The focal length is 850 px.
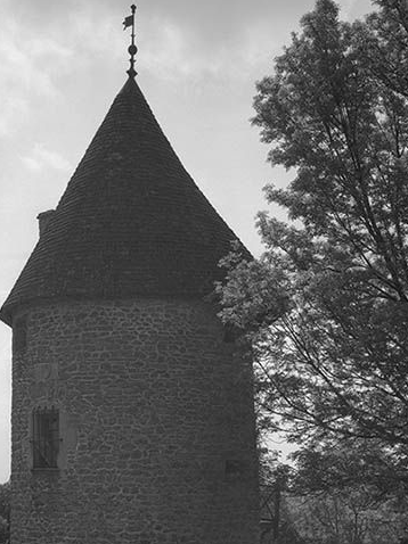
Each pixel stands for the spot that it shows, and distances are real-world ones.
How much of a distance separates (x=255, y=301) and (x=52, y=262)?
4.87 metres

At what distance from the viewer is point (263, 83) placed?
15.4 metres

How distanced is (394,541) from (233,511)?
18.6m

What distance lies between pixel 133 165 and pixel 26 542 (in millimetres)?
8009

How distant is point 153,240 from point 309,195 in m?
3.77

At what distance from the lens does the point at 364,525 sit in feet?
113

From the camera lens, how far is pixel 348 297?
13.1 meters

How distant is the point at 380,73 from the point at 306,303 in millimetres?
4322

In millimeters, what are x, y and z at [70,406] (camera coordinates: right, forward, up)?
(-2558, 16230, -2579)

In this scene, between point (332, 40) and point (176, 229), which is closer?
point (332, 40)

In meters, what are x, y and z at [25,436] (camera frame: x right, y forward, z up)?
(-3.56, 16.92, -3.28)

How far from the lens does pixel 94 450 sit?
625 inches

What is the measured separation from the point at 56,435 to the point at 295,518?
2492 centimetres

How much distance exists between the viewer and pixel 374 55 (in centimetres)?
1486

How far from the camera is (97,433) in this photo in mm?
15932

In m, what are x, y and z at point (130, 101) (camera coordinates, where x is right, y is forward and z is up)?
(-1.66, 19.43, 3.84)

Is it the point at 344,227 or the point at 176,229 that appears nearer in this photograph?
the point at 344,227

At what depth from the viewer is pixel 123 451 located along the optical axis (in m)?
15.8

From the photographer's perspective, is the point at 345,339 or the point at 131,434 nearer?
the point at 345,339

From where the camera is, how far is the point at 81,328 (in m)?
16.5

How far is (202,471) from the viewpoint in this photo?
53.1 ft
